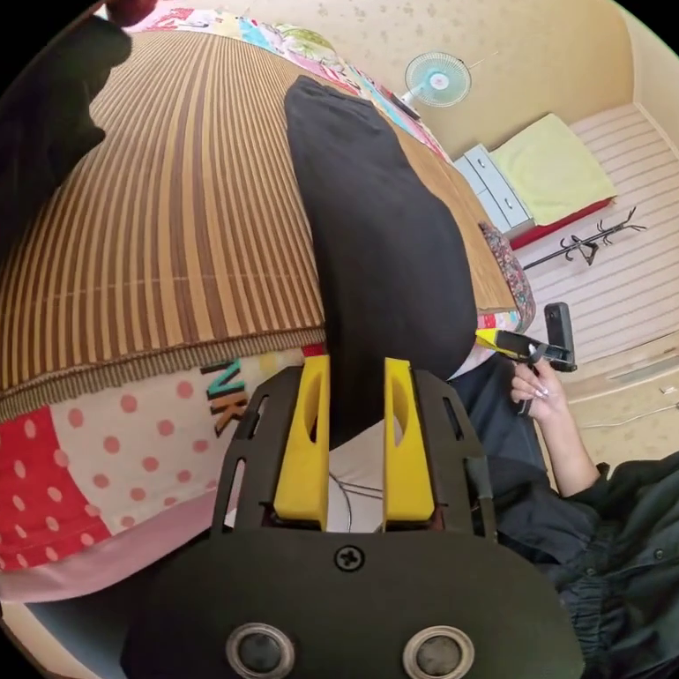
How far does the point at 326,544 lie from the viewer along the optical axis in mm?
44

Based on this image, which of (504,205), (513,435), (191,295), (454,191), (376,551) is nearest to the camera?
(376,551)

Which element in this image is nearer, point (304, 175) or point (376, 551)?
point (376, 551)

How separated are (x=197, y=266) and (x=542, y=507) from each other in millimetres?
598

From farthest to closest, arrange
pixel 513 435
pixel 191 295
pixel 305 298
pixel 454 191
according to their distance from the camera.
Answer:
pixel 454 191 → pixel 513 435 → pixel 305 298 → pixel 191 295

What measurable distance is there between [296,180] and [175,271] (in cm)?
20.3

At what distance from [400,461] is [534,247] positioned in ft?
10.179

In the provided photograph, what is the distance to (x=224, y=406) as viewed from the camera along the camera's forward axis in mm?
157

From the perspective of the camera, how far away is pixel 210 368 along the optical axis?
0.505ft

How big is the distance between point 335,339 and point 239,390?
0.088 metres

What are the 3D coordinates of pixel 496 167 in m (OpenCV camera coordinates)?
(1.455, -1.717, 1.799)

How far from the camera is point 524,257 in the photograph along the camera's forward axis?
2.223m

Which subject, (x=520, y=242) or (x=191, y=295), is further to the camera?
(x=520, y=242)

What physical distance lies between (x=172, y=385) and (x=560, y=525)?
54.8 cm

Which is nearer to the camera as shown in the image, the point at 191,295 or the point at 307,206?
the point at 191,295

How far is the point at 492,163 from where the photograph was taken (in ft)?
5.924

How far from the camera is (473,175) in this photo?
1971 mm

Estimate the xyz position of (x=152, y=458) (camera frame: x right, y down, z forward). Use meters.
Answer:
(-0.122, 0.071, 0.121)

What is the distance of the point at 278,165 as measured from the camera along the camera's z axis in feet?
0.888

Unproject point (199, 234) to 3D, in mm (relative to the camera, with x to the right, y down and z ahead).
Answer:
(-115, -88, 178)

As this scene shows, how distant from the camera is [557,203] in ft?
5.275

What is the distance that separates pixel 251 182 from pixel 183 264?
135 mm

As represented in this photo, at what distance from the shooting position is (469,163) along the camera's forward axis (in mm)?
1948
